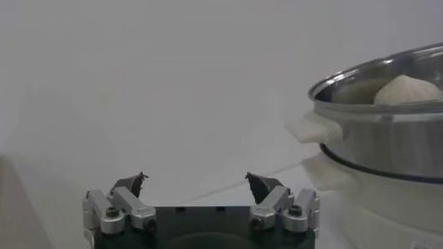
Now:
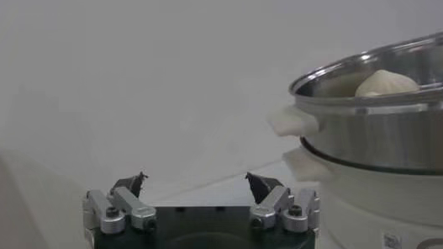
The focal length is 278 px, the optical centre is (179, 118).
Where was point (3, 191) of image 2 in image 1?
[12, 196]
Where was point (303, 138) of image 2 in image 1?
[322, 144]
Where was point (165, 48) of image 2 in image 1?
[176, 53]
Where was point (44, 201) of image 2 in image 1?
[53, 206]
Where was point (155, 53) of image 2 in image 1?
[167, 58]
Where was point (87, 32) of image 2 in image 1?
[99, 36]
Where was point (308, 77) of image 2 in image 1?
[327, 82]
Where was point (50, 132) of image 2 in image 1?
[60, 137]
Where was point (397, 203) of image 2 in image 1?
[429, 214]
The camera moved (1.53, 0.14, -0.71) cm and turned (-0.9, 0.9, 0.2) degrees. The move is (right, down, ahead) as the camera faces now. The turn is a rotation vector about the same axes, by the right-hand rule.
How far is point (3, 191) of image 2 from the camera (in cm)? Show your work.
In image 1: (12, 196)
Lens distortion: small
Corrected for the turn = (12, 196) rotated by (0.9, -0.9, -0.2) degrees = (7, 193)
Shift in x = 7 - 3 = 4 px, too small to triangulate
Estimated depth ≈ 64.9 cm
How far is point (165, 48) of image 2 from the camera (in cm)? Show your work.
In image 1: (176, 53)
Lens distortion: small
Corrected for the turn = (176, 53) rotated by (0.9, -0.9, -0.2) degrees = (171, 48)
Shift in x = 171 - 165 = 6 px, too small to triangulate
Estimated depth ≈ 60.6 cm
